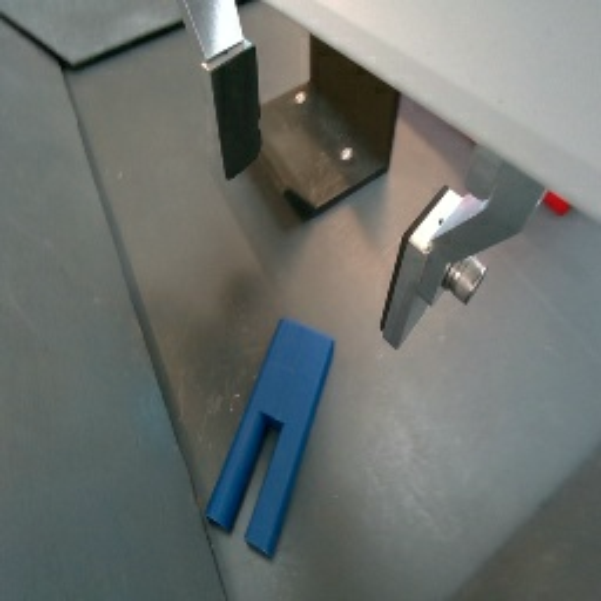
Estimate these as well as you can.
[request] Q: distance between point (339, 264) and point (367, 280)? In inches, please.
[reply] Close to 0.9 inches.
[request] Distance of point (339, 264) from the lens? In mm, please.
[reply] Close to 277 millimeters.
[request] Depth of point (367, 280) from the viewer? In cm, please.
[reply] 26.9 centimeters, roughly.
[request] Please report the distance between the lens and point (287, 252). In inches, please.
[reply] Approximately 11.2 inches.
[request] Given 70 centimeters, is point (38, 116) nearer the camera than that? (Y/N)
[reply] Y
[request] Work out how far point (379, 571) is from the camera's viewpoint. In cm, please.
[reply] I'd say 18.8 centimeters.
